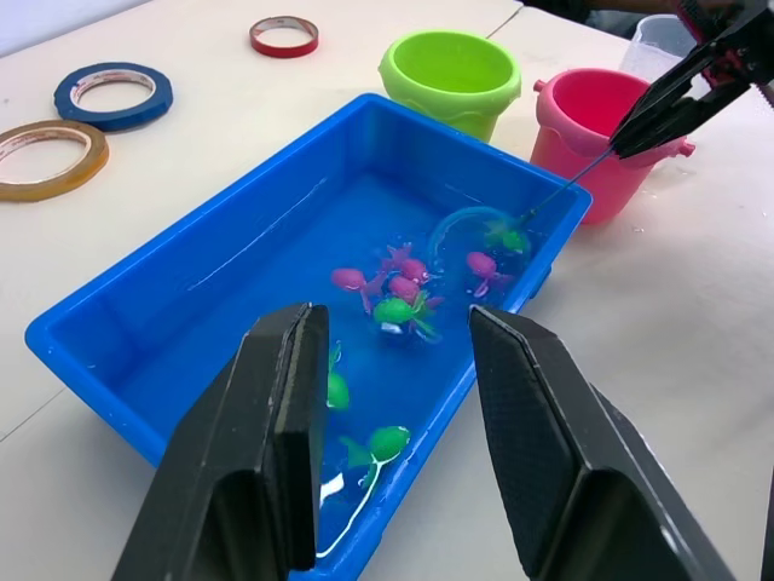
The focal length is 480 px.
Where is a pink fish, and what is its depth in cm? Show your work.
Position in the image: (481, 265)
Edge pixels: (472, 252), (490, 282)
Size in pixels = sqrt((490 - 472)^2 + (282 - 252)^2) = 35 px
True size: about 2.7 cm
Distance = focal length * true size / size in pixels = 480 * 2.7 / 35 = 37.0 cm
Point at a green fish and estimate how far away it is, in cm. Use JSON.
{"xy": [340, 384], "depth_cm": 28.4}
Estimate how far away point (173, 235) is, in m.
0.275
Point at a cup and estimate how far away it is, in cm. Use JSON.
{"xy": [455, 78], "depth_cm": 45.4}
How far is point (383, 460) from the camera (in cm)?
25.2
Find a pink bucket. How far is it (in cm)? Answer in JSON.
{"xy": [576, 138], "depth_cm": 36.8}
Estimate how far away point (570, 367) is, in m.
0.070
